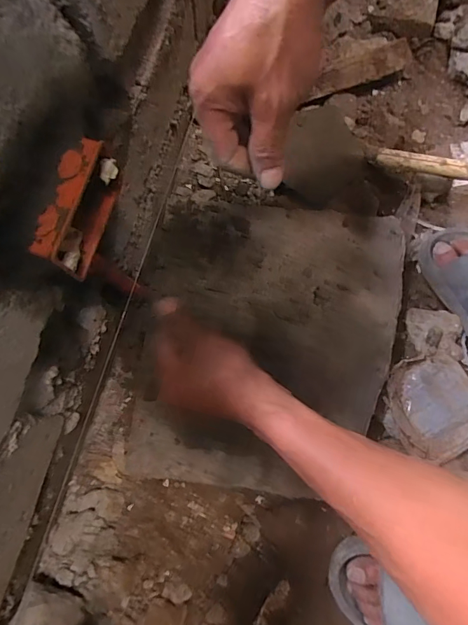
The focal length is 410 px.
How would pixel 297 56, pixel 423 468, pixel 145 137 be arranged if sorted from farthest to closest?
pixel 145 137, pixel 423 468, pixel 297 56

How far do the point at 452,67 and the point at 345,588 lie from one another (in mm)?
809

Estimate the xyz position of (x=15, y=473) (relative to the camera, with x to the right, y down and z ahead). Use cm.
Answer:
(-20.0, 14.8, 37.5)

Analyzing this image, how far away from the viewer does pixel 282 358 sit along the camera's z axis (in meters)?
0.56

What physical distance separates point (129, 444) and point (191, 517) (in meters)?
0.13

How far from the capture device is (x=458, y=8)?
2.274 ft

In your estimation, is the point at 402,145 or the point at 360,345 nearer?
the point at 360,345

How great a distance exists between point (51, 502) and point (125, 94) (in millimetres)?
458

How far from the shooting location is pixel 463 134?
2.245 feet

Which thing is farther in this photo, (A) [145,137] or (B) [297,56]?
(A) [145,137]

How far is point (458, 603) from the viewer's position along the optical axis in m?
0.23

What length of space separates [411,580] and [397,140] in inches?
24.52

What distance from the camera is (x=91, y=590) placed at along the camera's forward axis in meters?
0.50

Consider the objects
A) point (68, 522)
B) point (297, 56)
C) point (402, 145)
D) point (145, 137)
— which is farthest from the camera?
point (402, 145)

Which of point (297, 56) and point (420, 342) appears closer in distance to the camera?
point (297, 56)

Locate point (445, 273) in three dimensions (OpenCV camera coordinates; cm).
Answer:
(29.4, -5.4, 56.9)

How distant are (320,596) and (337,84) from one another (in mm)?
737

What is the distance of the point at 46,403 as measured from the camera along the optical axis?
0.41m

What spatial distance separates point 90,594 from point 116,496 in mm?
111

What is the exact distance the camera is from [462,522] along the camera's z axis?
251 mm

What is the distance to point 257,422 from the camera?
342mm

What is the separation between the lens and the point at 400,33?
664 millimetres

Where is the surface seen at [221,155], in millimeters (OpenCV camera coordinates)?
(-9, -113, 295)
